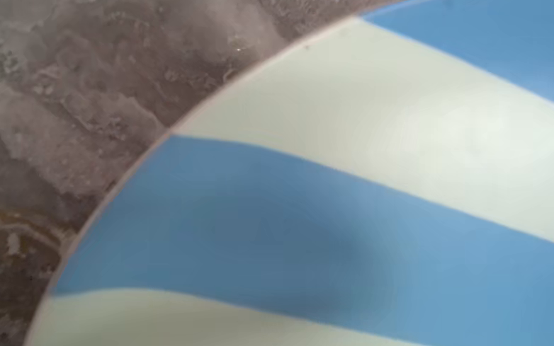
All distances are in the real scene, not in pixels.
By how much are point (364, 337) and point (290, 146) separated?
53mm

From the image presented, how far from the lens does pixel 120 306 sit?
95mm

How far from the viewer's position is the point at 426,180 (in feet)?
0.35

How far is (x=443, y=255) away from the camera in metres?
0.12

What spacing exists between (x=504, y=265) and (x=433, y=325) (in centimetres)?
2.2

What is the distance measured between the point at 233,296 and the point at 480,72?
0.07 m

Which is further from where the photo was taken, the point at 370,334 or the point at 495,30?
the point at 370,334

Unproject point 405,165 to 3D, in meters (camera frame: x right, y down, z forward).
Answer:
(0.027, -0.002, 0.104)

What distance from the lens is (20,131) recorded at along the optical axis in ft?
0.33

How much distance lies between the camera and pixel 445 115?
102mm

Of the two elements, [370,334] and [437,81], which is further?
[370,334]

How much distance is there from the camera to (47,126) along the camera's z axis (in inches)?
4.06

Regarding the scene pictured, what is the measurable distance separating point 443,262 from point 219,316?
0.05m

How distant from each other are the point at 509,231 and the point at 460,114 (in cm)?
3.5

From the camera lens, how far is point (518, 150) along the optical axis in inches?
4.41

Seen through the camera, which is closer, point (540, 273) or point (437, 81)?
point (437, 81)

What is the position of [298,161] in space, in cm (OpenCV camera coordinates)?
(0.4, -0.3, 9.5)

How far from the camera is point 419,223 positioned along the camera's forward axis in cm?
11.2

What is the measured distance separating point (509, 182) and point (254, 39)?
74 millimetres

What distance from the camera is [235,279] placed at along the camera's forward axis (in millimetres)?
102

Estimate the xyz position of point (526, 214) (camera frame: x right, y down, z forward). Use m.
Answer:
(0.059, 0.008, 0.121)
